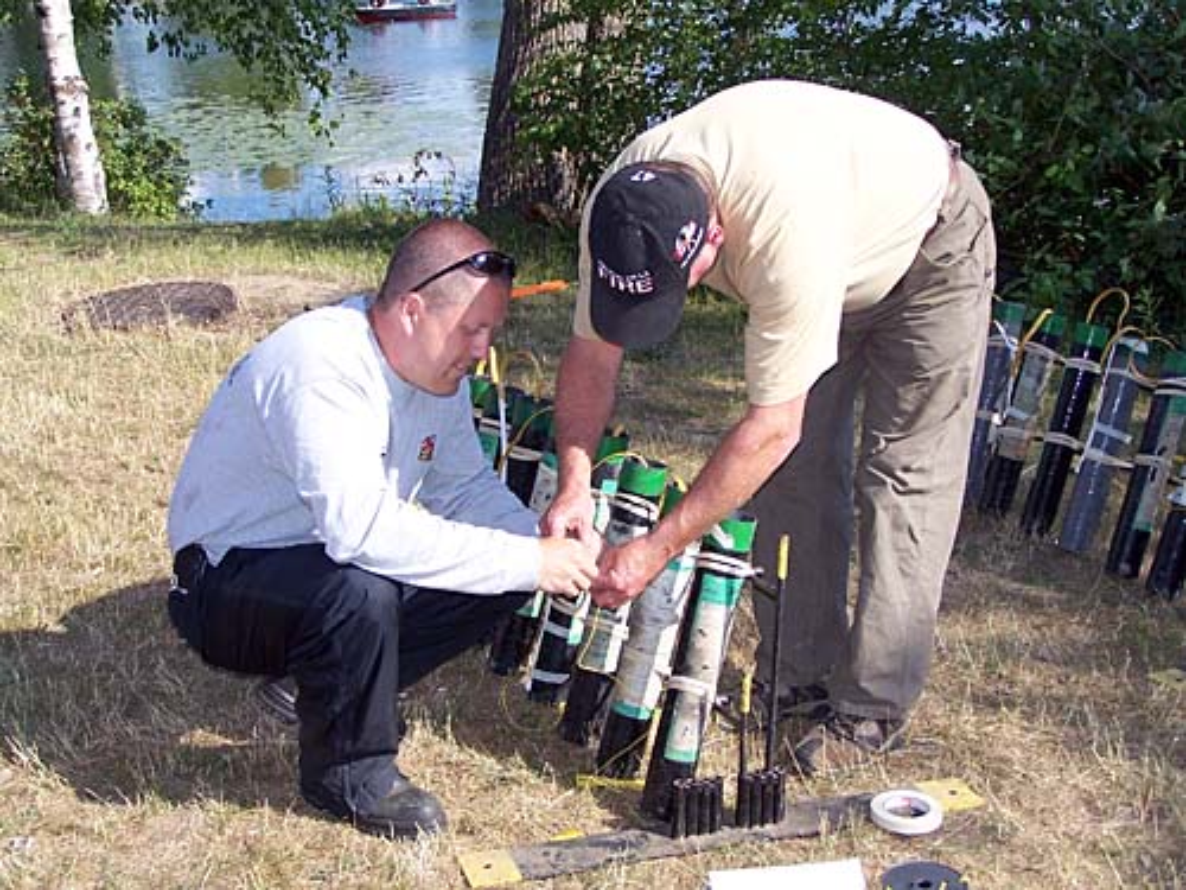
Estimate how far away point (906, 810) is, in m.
3.600
